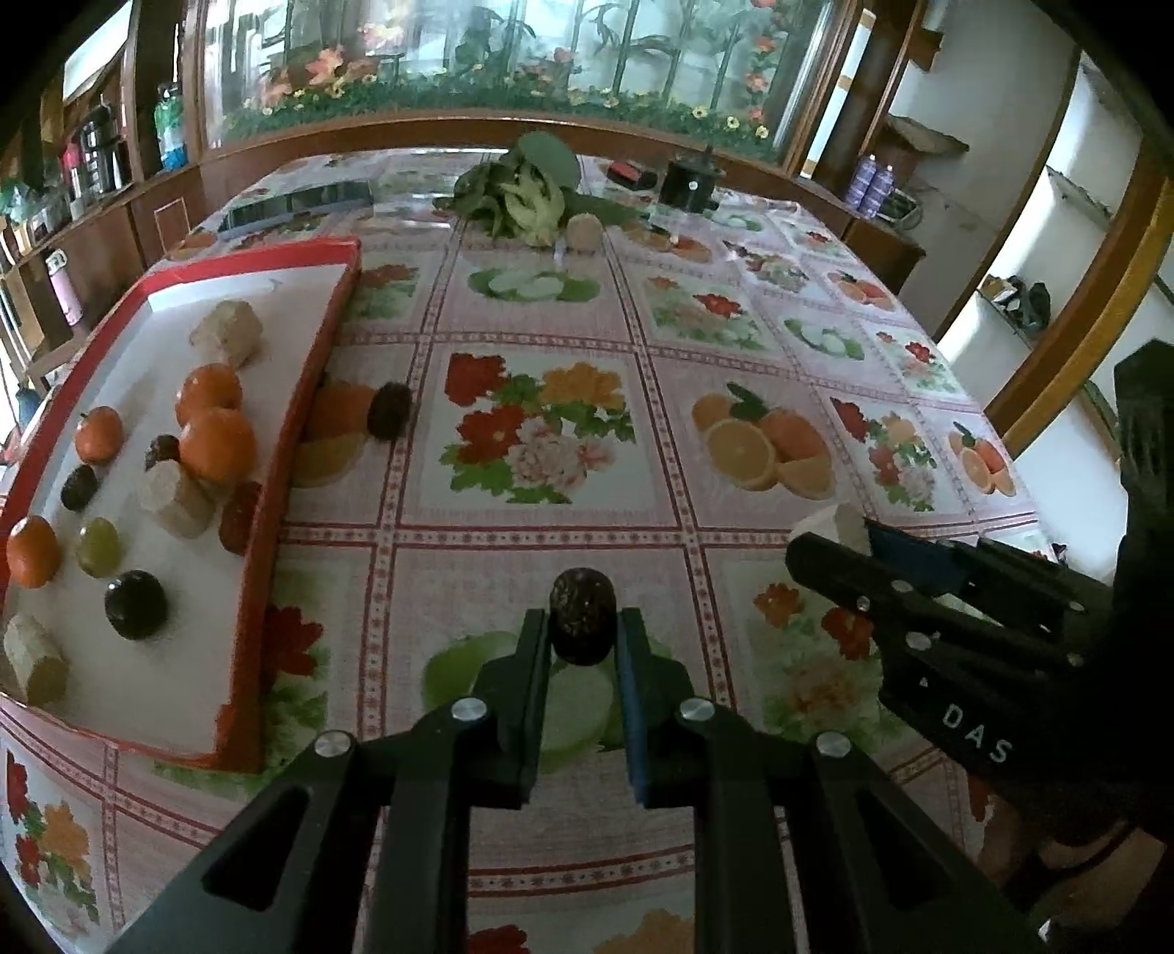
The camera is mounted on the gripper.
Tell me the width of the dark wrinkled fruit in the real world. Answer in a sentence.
I'd estimate 18 mm.
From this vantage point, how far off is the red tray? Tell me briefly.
110 mm or so.
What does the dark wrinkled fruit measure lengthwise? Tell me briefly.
around 27 mm
